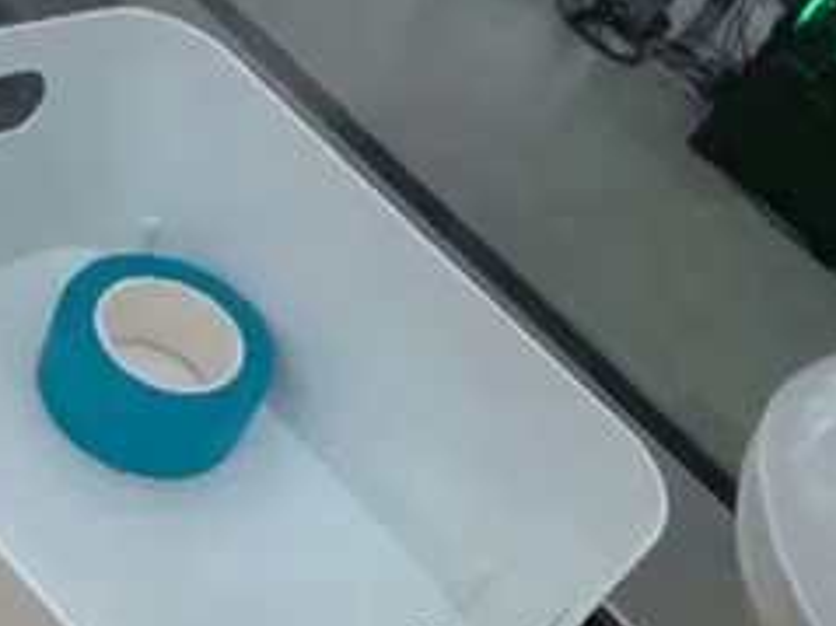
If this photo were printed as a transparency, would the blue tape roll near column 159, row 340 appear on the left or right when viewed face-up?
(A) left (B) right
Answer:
(A)
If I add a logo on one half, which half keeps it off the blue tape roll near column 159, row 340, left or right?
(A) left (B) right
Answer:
(B)
